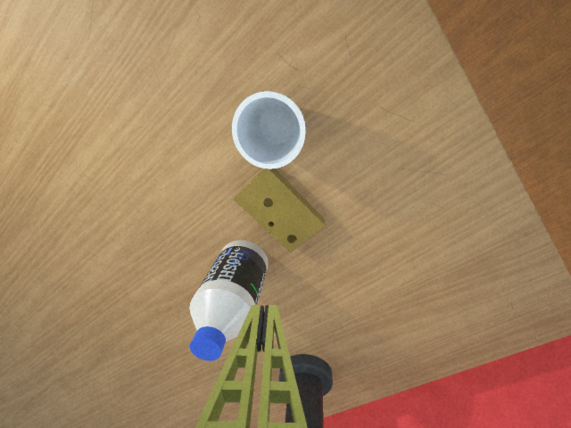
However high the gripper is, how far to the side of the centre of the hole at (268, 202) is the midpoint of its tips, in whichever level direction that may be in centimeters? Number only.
5
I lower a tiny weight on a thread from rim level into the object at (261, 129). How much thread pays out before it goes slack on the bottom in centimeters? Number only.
6
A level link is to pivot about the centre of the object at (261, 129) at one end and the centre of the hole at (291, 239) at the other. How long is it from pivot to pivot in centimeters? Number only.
13
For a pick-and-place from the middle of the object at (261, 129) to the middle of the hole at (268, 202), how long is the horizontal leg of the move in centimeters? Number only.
9
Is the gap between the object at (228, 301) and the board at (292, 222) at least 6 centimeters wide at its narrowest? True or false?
false
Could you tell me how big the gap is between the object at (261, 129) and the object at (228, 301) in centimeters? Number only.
12
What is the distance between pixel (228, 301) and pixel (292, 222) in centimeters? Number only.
11
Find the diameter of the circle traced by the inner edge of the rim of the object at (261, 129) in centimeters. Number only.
6
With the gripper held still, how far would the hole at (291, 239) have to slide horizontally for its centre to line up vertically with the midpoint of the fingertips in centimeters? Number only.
8
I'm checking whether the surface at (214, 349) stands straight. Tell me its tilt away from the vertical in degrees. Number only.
89
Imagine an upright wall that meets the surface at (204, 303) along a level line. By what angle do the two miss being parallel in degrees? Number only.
38
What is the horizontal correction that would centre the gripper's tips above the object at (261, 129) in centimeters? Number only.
6
